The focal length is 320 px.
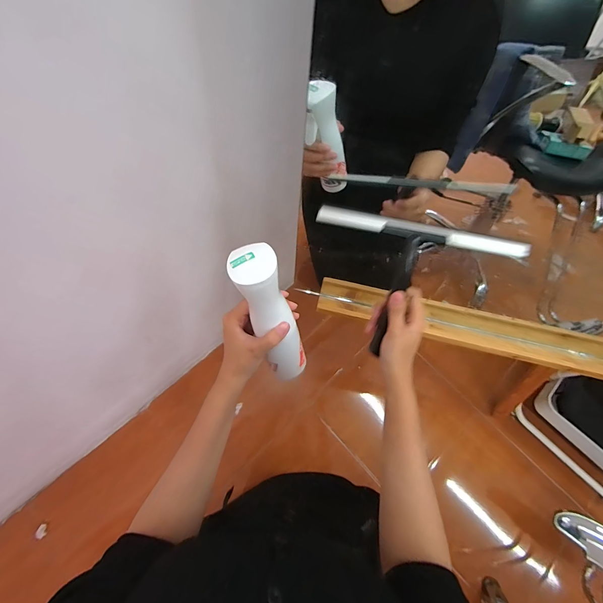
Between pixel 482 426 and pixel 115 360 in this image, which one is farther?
pixel 482 426

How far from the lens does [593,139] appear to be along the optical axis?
1.04 metres

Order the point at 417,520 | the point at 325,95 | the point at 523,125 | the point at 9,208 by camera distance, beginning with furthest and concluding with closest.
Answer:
1. the point at 523,125
2. the point at 325,95
3. the point at 417,520
4. the point at 9,208

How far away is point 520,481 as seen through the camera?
3.483 ft

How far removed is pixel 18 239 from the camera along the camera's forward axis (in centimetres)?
34.3

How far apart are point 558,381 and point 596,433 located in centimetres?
16.9

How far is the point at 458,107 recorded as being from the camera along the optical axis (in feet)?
2.31

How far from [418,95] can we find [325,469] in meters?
1.13

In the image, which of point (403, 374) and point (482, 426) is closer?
point (403, 374)

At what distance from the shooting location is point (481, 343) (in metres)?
0.62

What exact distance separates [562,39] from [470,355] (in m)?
1.18

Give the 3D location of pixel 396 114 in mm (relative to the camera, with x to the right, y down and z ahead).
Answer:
(219, -432, 733)

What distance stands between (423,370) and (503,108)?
0.93m

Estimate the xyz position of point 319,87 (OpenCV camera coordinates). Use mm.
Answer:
(28, -321, 477)

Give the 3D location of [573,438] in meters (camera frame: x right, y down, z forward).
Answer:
(0.819, 0.412, 0.957)

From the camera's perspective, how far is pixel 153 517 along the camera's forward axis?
377mm

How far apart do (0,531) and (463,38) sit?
1.68 meters

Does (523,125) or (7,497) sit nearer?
(7,497)

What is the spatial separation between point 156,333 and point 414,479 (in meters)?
0.65

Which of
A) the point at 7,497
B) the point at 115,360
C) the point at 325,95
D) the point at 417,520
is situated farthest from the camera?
the point at 7,497

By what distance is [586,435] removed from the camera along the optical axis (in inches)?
36.20

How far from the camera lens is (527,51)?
83.4 centimetres

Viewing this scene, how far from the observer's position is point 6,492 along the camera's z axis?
0.82 meters
